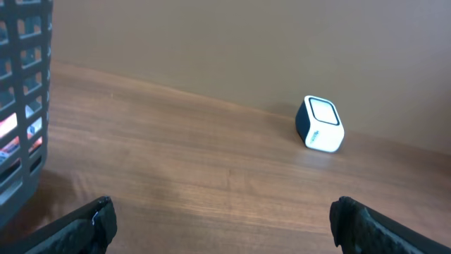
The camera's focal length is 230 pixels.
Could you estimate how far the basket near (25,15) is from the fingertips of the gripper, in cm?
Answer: About 18.9 cm from the basket near (25,15).
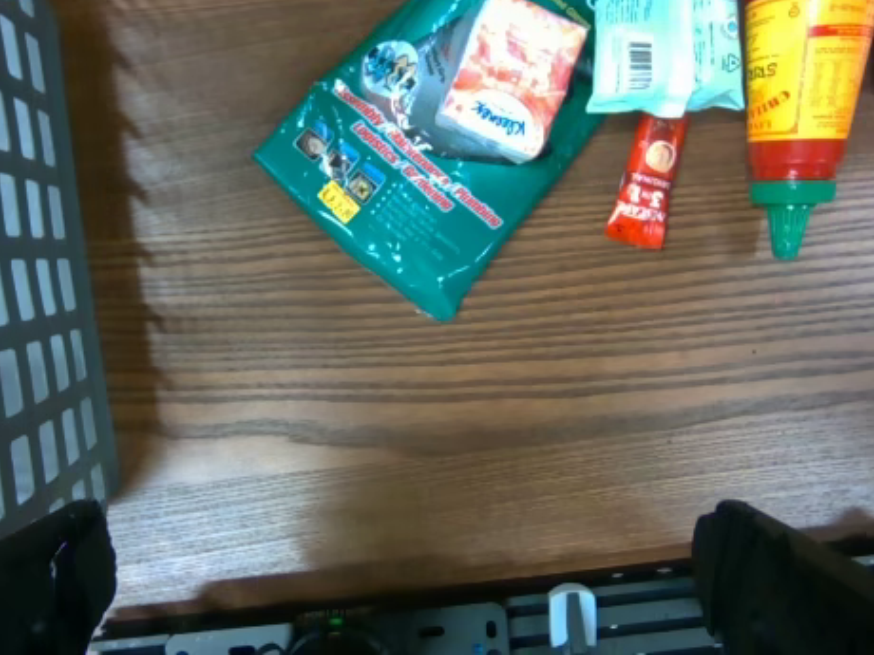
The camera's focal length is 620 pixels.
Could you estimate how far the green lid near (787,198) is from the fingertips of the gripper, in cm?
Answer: About 31.7 cm from the green lid near (787,198).
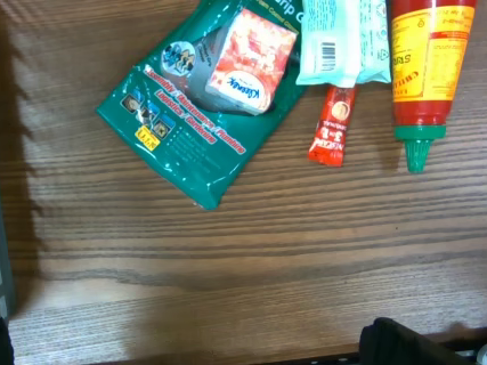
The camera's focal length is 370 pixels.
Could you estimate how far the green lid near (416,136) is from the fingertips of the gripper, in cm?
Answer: About 31.7 cm from the green lid near (416,136).
